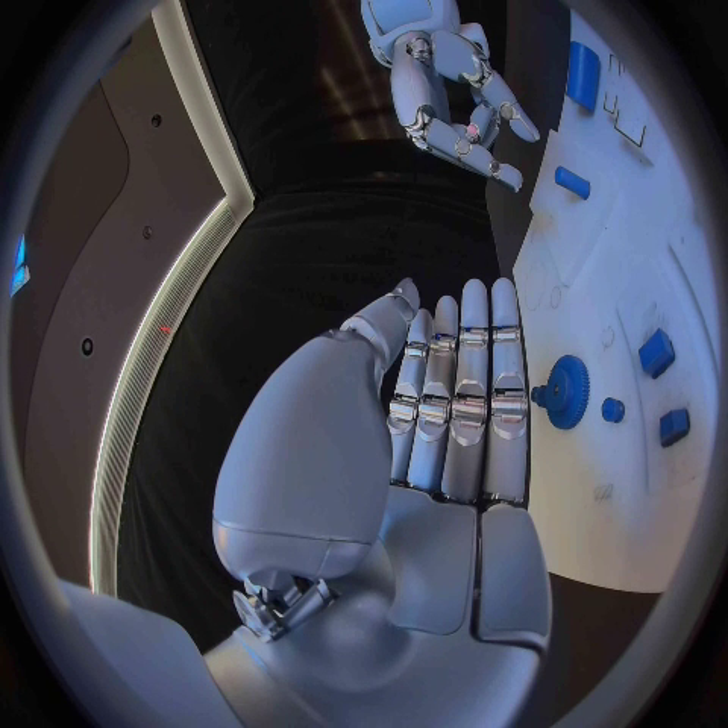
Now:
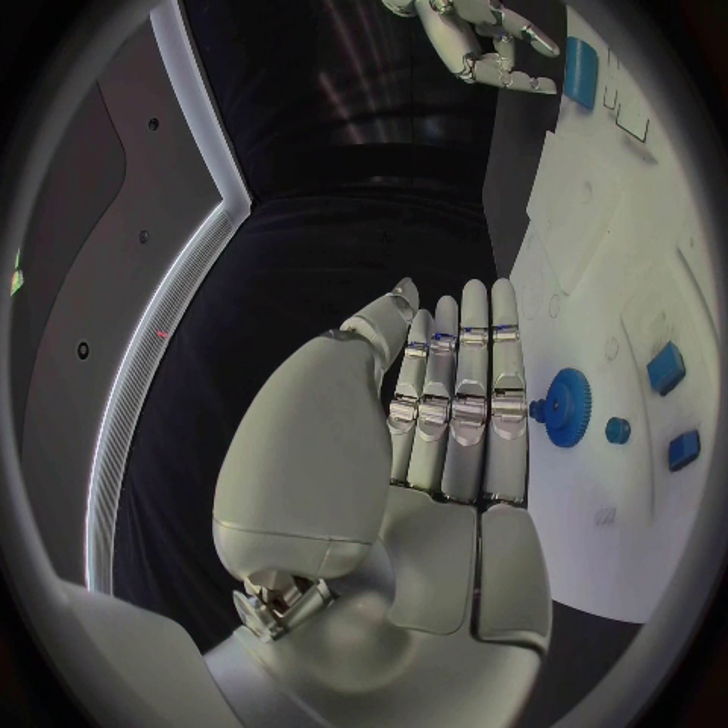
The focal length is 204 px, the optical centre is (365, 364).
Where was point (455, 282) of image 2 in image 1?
[458, 277]
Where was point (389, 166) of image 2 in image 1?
[392, 162]
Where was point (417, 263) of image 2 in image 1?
[421, 258]
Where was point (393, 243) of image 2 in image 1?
[397, 238]
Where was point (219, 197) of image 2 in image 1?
[222, 193]
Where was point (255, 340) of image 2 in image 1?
[260, 334]
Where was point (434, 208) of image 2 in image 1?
[437, 204]
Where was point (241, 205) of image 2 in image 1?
[245, 201]
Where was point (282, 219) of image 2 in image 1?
[286, 214]
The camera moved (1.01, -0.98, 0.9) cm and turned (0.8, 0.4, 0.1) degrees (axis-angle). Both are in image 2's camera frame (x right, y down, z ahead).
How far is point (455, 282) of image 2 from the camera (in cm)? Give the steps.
In image 1: (458, 277)
Lens distortion: too large to triangulate
Depth by eye ≈ 75.0 cm
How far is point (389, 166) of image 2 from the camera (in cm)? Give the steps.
In image 1: (392, 162)
Lens distortion: small
With the camera's turn undone = (392, 162) rotated by (-0.8, -0.4, -0.1) degrees = (390, 168)
Parallax in y = 168 - 166 = 2 px, too small to triangulate
Depth by eye ≈ 99.9 cm
